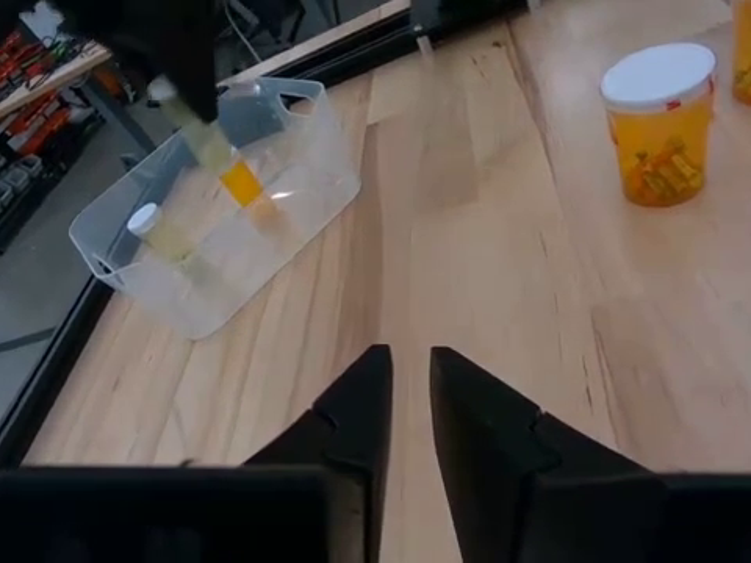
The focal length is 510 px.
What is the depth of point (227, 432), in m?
0.293
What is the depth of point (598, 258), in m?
0.260
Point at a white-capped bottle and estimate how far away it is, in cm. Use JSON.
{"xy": [664, 121], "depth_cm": 22.3}
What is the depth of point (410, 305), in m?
0.296
